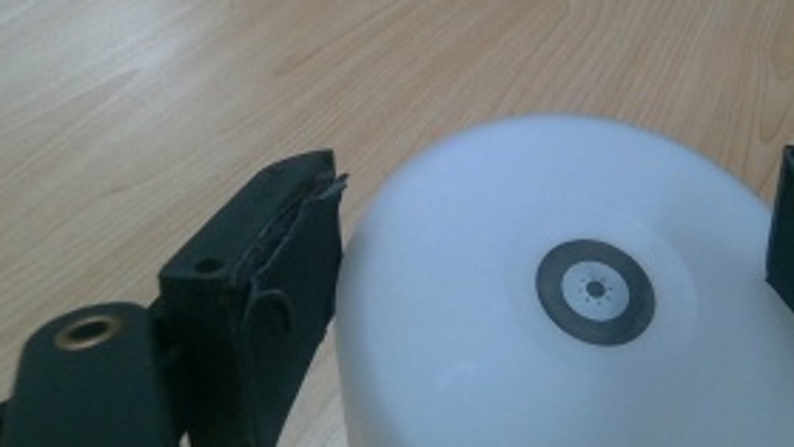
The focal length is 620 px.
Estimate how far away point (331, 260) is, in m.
0.09
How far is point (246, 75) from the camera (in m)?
0.30
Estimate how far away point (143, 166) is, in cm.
25.2
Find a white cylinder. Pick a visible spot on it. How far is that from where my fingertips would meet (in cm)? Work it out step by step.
Where the fingertips would meet: pixel (542, 195), depth ≈ 11.4 cm
White cylinder: pixel (579, 357), depth ≈ 8.3 cm
Ahead = object depth − fingertip depth = 8.3 − 11.4 = -3.1 cm
Right of the fingertips ≈ 0.2 cm
Down from the fingertips ≈ 2.0 cm
Straight-line distance = √(ahead² + right² + down²) = √((-3.1)² + 0.2² + 2.0²) = 3.7 cm
